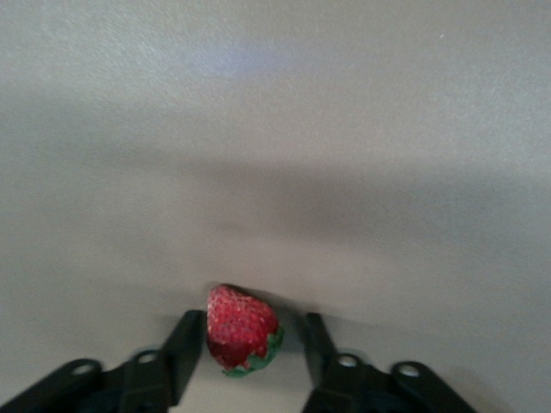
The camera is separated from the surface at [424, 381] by 102 mm.
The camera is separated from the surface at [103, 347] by 158 mm.
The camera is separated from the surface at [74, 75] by 128 mm.
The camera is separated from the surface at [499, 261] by 140 mm.
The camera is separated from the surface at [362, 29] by 120 mm.
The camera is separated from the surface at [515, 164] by 130 mm.
